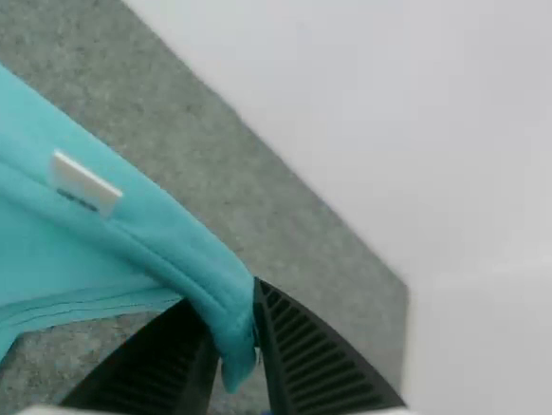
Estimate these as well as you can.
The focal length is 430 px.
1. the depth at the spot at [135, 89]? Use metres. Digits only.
0.413
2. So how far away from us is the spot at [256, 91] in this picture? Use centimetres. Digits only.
48.1
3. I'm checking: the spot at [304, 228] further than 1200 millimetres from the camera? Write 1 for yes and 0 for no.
0
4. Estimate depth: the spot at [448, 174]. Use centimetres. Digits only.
48.7
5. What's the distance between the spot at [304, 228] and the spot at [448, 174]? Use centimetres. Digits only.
17.5
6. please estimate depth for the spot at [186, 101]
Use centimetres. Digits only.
45.4
